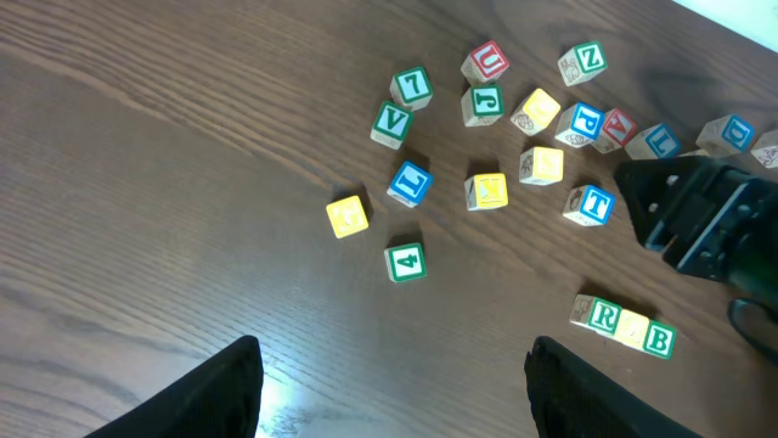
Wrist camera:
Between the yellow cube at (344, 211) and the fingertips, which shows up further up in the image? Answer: The yellow cube at (344, 211)
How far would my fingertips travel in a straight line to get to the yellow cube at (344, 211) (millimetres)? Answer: 260 mm
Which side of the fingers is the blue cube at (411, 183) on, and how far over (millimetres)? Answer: Right by 18 mm
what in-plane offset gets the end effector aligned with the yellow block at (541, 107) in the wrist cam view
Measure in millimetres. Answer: Right by 144 mm, then up by 2 mm
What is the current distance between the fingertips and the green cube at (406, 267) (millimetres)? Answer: 256 mm
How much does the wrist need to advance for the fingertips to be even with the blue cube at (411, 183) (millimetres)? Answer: 265 mm
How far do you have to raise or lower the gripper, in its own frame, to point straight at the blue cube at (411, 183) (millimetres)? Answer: Down by 56 mm
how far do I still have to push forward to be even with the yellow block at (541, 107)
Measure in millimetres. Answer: 318 mm
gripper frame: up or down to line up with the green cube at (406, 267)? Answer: Down
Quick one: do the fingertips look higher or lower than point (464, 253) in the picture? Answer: Lower
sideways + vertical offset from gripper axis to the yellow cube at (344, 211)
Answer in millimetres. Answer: Left by 42 mm, then down by 74 mm
